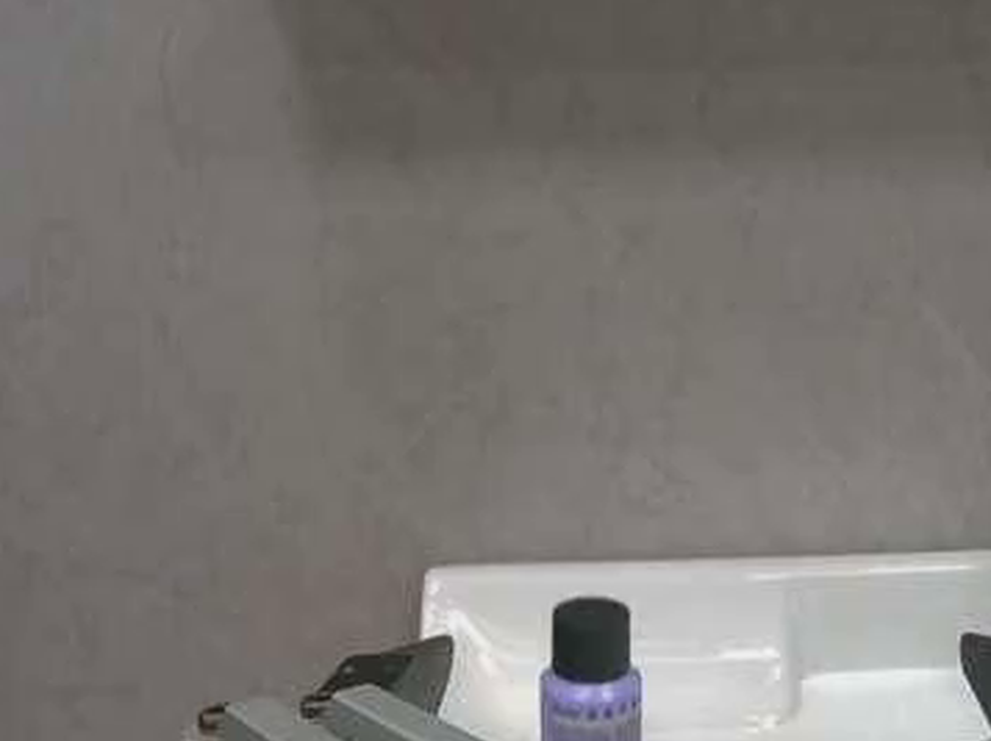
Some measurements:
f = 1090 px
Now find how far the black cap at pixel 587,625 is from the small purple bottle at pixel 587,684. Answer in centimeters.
It comes to 2.5 cm.
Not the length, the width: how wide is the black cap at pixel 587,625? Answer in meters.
Roughly 0.032 m.
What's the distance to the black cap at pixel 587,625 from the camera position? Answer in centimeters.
Maybe 46.2 cm.
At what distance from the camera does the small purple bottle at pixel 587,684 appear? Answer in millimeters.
Its depth is about 462 mm.
